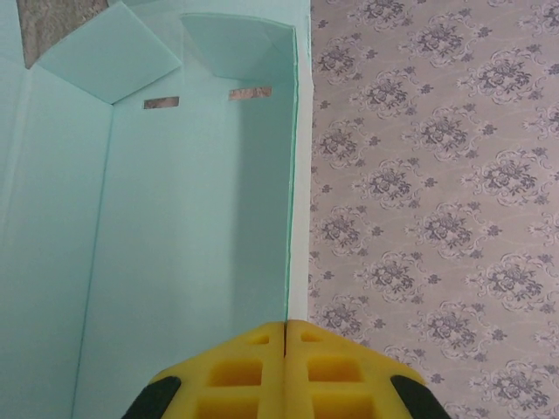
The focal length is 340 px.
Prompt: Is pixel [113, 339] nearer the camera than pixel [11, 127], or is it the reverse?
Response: Pixel [11, 127]

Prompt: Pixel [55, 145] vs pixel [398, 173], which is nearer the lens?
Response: Pixel [55, 145]

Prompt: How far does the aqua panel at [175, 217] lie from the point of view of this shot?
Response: Roughly 15.1 cm

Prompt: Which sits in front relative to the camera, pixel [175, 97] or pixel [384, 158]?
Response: Pixel [175, 97]

